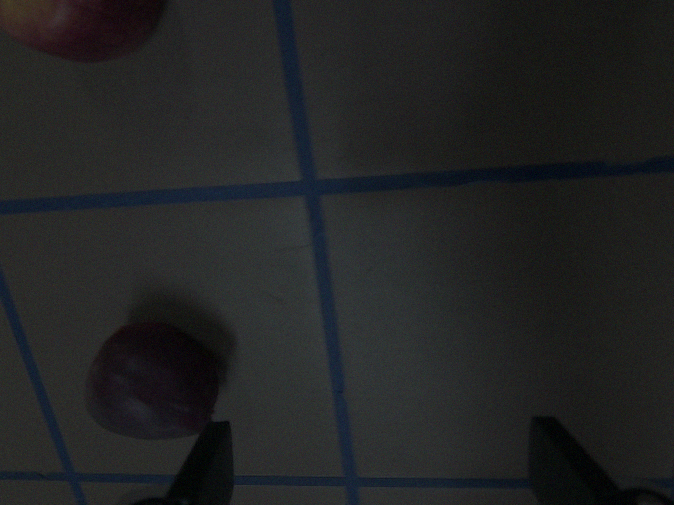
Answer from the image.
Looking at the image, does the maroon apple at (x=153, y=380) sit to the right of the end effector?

no

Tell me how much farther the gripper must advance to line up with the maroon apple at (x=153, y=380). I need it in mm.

About 141mm, forward only.

